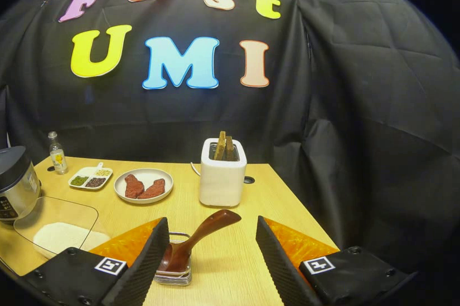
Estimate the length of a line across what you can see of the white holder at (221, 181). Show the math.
Physical size ≈ 11.3 cm
Opposite edges: (201, 171), (245, 173)
Size in pixels = sqrt((245 - 201)^2 + (173 - 171)^2) = 44 px
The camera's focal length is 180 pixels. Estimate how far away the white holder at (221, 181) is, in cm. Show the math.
Distance = focal length * physical size / size in pixels = 180 * 11.3 / 44 = 46.2 cm
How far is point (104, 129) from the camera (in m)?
0.779
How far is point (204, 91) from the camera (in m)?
0.832
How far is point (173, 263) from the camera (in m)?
0.210
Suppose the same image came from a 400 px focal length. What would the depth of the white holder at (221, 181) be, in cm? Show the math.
Distance = focal length * physical size / size in pixels = 400 * 11.3 / 44 = 102.7 cm
